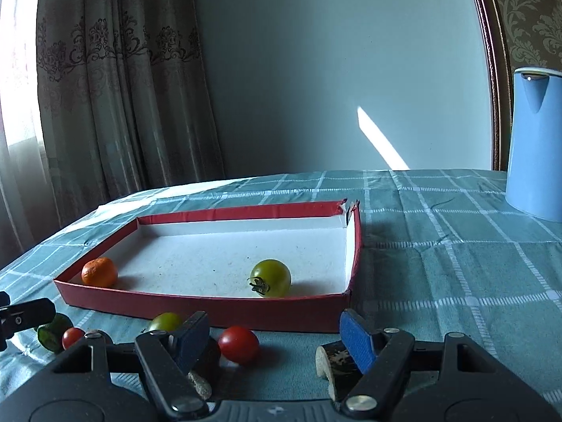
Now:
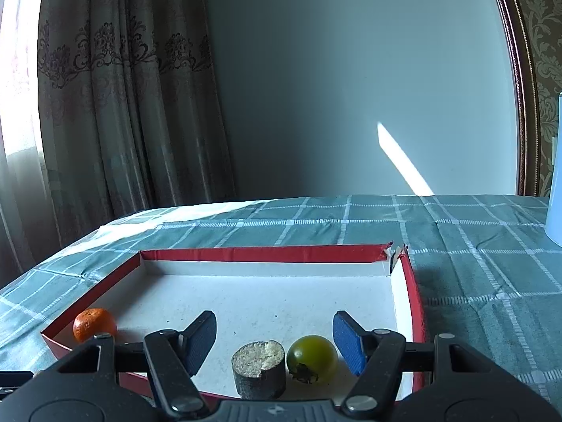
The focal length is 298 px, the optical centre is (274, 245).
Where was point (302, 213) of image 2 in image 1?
[279, 186]
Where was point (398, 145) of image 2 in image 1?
[377, 127]
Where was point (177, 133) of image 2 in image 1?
[169, 121]
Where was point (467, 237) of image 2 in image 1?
[424, 200]
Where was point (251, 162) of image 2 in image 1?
[239, 146]
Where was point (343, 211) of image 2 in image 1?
[316, 183]
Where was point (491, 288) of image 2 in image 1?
[437, 237]
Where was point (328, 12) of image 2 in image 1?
[310, 3]
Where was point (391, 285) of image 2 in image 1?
[346, 234]
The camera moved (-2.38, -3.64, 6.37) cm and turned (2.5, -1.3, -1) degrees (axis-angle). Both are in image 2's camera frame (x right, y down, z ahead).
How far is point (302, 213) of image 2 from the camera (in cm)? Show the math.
Match in image 1: (279, 186)
Lens distortion: small
Without the rotation = (279, 186) rotated by (-2.5, 1.3, 1) degrees = (287, 200)
Disparity in x = 287 - 302 = -15 px
Pixels from centre = 287 - 274 = 13 px
Depth = (focal length * move right - pixels from centre * move ahead) / disparity = (298 * (-2.38) - 13 * 6.37) / (-15) = (-709.24 - 82.81) / (-15) = -792.05 / (-15) = 52.8 cm
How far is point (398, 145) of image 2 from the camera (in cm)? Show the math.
Match in image 1: (377, 127)
Lens distortion: too large to triangulate
Depth: about 95.1 cm
